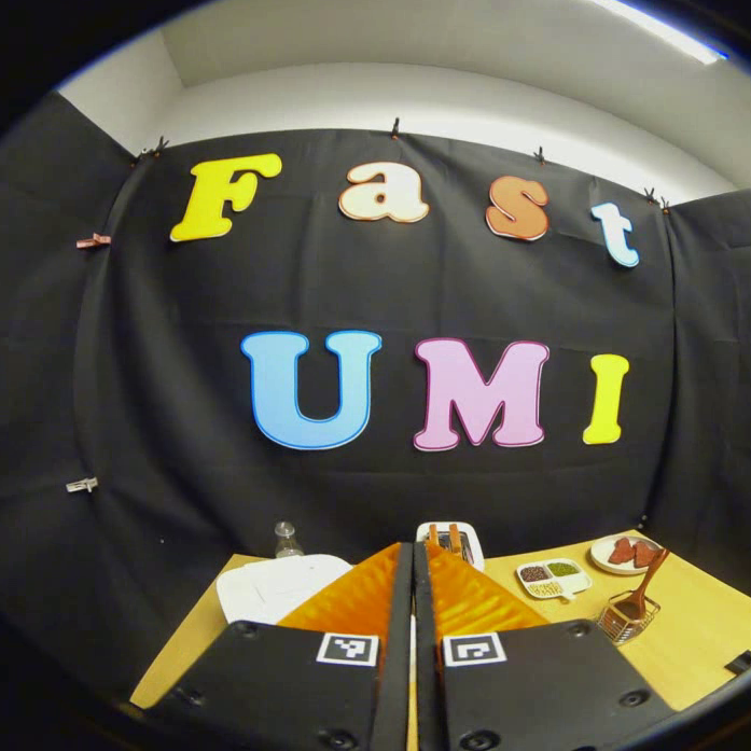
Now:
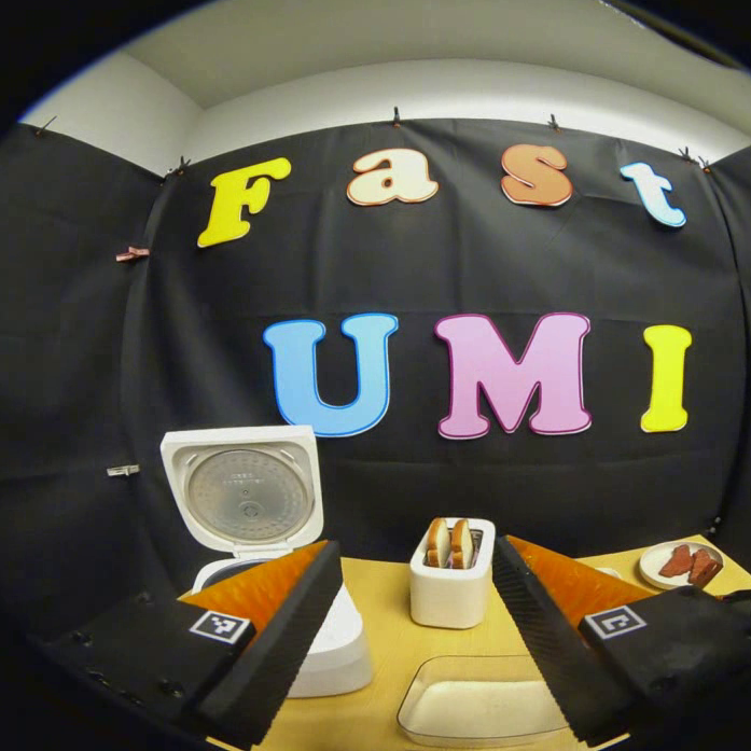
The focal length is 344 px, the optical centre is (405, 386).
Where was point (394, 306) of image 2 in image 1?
[378, 325]
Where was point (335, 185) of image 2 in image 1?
[327, 193]
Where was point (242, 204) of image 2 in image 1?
[225, 199]
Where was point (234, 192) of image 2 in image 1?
[216, 184]
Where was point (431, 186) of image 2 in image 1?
[422, 208]
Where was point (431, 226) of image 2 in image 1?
[418, 248]
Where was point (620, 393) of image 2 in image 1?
[568, 412]
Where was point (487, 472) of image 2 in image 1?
[453, 479]
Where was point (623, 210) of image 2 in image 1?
[587, 249]
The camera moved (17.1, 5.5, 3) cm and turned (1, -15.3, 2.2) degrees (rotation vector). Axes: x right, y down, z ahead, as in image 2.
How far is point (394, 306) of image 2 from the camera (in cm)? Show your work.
Match in image 1: (378, 325)
Lens distortion: too large to triangulate
Depth ≈ 77.8 cm
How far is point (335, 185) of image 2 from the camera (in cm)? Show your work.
Match in image 1: (327, 193)
Lens distortion: too large to triangulate
Depth ≈ 78.4 cm
